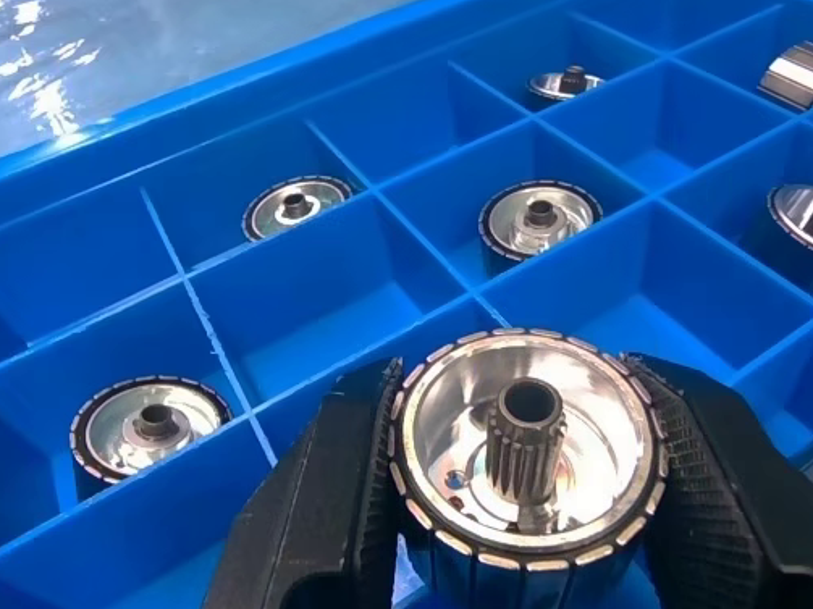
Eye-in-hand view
Can you estimate how wide the metal roller at column 521, row 474 actually is? Answer in a sentence.
The width of the metal roller at column 521, row 474 is 3.3 centimeters.
